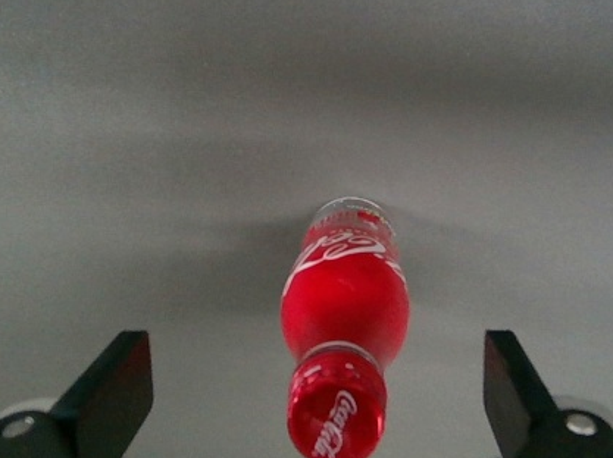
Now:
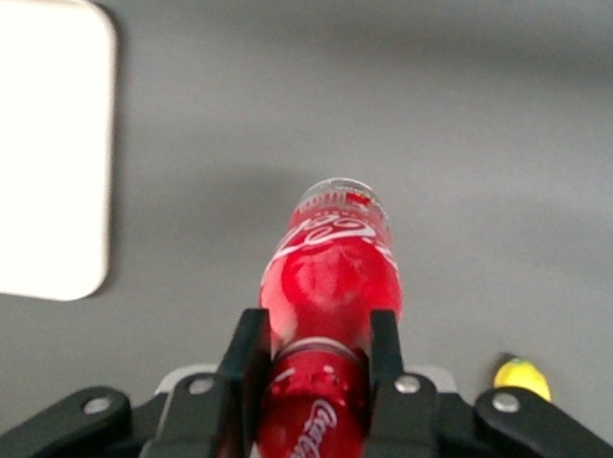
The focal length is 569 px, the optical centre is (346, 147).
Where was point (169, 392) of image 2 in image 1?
on the gripper
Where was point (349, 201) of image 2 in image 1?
moved
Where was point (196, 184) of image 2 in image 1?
[1, 294]
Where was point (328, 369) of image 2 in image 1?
moved
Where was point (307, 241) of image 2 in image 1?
moved
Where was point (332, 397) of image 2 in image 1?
moved
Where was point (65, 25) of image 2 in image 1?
out of view
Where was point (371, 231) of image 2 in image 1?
moved
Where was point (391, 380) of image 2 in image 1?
on the gripper
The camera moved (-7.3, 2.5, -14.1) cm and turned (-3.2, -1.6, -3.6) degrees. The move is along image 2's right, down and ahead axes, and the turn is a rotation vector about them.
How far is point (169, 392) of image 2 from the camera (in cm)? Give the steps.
Same point in image 1: it moves with the camera, so can't triangulate
Estimated depth ≈ 10.6 cm
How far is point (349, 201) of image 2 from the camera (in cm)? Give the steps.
Same point in image 1: it moved, so can't triangulate
Estimated depth ≈ 21.1 cm
